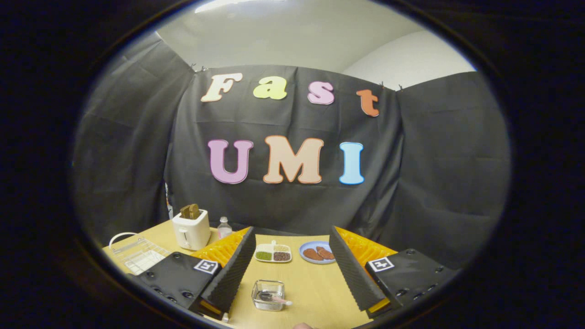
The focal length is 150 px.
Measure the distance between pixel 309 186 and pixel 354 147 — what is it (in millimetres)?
409

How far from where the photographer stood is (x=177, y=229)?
404 mm

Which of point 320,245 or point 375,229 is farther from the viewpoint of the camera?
point 375,229

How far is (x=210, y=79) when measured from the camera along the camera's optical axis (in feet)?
2.705

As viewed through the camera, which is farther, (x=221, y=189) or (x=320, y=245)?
(x=221, y=189)

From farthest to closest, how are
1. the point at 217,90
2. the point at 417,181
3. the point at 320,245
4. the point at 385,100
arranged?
the point at 385,100, the point at 217,90, the point at 417,181, the point at 320,245

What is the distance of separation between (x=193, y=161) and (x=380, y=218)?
1336 millimetres

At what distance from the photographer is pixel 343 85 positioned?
3.043 feet

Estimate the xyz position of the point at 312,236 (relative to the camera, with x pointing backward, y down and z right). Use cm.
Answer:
(-72.9, 41.0, 9.3)

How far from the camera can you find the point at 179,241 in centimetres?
40.0

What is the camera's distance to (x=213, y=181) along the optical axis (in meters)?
0.837

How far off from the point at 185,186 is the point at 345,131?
115.4 cm

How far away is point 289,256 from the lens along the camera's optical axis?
52.1 centimetres

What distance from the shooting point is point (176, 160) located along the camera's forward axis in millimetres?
794

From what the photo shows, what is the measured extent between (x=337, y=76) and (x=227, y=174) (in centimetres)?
115.6

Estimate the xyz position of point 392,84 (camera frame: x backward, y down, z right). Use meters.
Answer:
(-0.914, -0.901, 0.892)

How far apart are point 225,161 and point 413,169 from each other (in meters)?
1.228

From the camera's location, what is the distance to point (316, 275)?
1.332 ft

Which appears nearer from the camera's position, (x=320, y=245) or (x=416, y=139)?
(x=320, y=245)

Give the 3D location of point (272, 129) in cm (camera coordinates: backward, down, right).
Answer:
(-87.6, -28.9, -14.0)

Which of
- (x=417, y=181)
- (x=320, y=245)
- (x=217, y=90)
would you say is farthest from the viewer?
(x=217, y=90)

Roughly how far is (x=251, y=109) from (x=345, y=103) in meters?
0.648

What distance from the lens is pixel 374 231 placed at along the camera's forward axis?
33.66 inches
